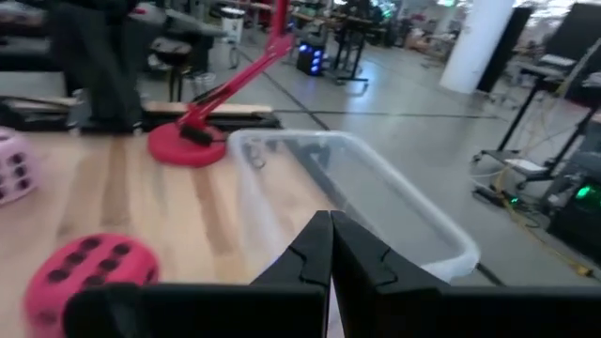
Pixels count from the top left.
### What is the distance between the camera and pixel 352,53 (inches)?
It's roughly 197.8 inches from the lens.

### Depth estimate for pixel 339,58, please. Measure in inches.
187.1 inches.

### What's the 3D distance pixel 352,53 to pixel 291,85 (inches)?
~58.8 inches

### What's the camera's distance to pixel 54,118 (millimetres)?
Maybe 574 millimetres.

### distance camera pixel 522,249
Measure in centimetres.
201.5 centimetres or so.

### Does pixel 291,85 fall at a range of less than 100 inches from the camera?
no

